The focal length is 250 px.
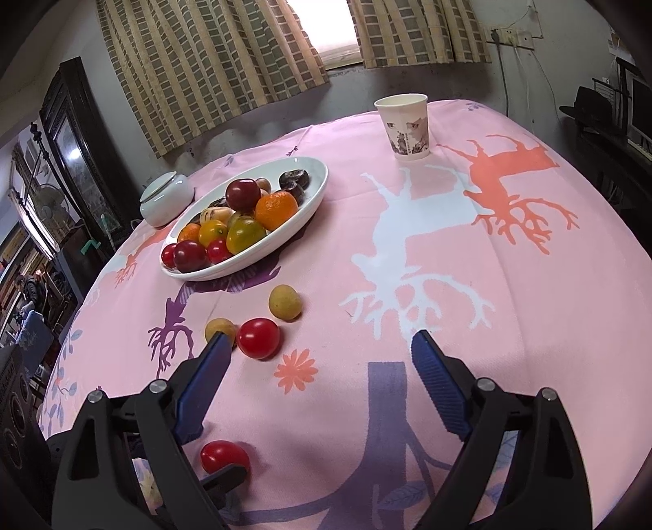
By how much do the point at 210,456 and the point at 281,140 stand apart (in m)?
0.611

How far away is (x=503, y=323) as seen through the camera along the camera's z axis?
12.7cm

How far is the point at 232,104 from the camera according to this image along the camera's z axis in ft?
2.570

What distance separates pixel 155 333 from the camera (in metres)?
0.236

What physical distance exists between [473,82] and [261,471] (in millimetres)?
1186

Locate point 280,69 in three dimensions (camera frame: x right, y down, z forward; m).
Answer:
(-0.150, -0.705, 0.688)

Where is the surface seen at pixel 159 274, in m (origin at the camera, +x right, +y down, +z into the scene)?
(-0.247, 0.013, 0.322)

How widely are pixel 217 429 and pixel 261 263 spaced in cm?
16.6

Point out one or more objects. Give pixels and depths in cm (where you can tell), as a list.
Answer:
- paper cup (405, 126): 26.7 cm
- white oval dish (321, 179)
- white lidded jar (167, 198): 44.2 cm

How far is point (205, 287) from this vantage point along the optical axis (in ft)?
0.850

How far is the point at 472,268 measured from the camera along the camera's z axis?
6.39 inches

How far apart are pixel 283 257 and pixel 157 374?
18.2 centimetres

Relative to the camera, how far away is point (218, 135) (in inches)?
39.33

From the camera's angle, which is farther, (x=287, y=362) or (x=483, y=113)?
(x=483, y=113)

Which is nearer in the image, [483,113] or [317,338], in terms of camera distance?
[317,338]

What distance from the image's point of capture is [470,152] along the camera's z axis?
0.264 metres

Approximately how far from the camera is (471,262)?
0.543ft

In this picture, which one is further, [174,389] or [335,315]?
[335,315]
